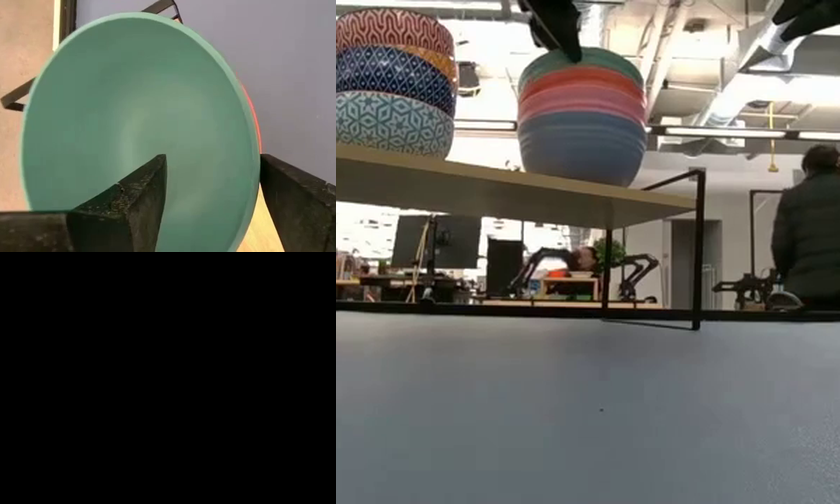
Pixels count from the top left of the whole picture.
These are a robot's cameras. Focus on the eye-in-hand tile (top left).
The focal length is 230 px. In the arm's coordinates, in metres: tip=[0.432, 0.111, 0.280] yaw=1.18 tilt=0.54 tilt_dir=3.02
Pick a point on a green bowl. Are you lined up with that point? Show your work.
Green bowl: pixel (132, 108)
Going straight down, the gripper lands at: (218, 165)
Offset right in the picture ≈ -0.064 m
Offset up in the picture ≈ 0.043 m
Picture right, in the arm's axes = (cos(yaw), sin(yaw)) = (cos(1.18), sin(1.18)) = (0.381, 0.925)
Picture up, in the arm's axes = (-sin(yaw), cos(yaw)) = (-0.925, 0.381)
Move = offset right × picture right + offset up × picture up = -0.064 × (0.381, 0.925) + 0.043 × (-0.925, 0.381) = (-0.064, -0.043) m
Target = tip + move = (0.432, 0.111) + (-0.064, -0.043) = (0.368, 0.068) m
Distance to move = √((-0.064)² + (-0.043)²) = 0.077 m
Lined up (within 0.02 m)? 0.077 ≥ 0.02, so no
